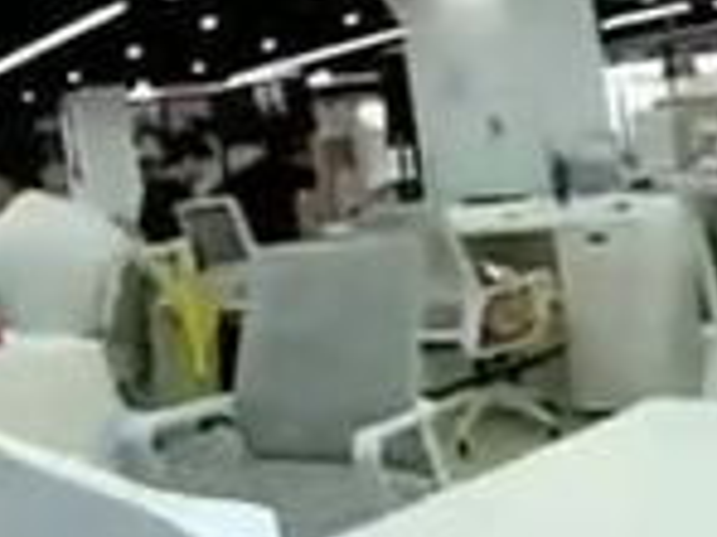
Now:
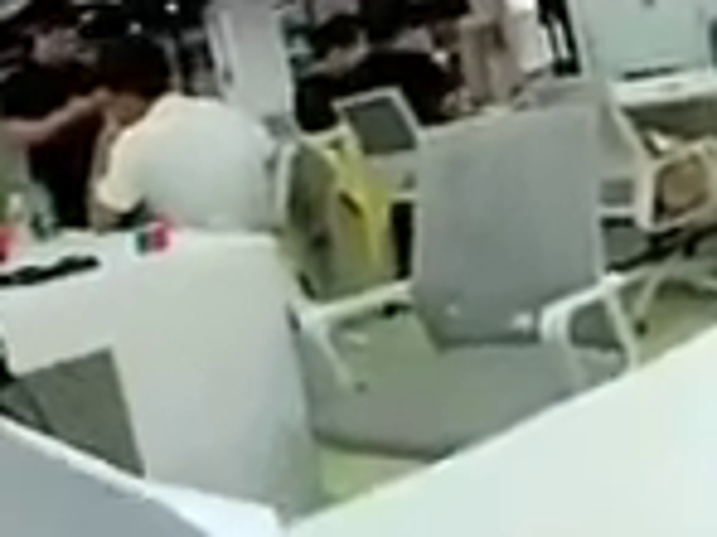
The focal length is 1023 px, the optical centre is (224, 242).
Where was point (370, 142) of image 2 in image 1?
[206, 253]
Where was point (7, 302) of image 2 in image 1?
out of view
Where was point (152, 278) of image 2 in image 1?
out of view
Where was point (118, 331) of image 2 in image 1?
out of view
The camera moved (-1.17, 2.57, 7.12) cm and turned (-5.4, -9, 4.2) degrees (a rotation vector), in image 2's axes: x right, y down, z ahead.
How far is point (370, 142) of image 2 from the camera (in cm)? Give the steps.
Same point in image 1: (206, 253)
Lens distortion: small
With the camera's turn undone = (206, 253) rotated by (5.4, 9, -4.2) degrees = (365, 151)
Shift in y = 151 - 142 = 9 px, too small to triangulate
Depth ≈ 320.9 cm
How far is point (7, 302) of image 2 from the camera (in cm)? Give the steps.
Same point in image 1: out of view, so can't triangulate
Depth ≈ 203.1 cm
